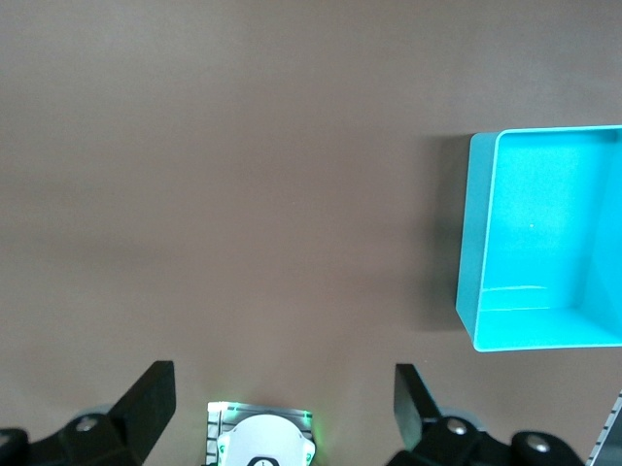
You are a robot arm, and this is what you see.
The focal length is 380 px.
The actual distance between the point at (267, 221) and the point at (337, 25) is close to 29.9 centimetres.
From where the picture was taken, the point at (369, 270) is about 62.6 centimetres away.
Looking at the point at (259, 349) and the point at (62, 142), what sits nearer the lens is the point at (62, 142).
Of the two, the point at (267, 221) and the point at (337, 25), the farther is the point at (267, 221).
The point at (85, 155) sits 56.3 centimetres from the camera.
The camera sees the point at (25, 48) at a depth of 51.7 centimetres.
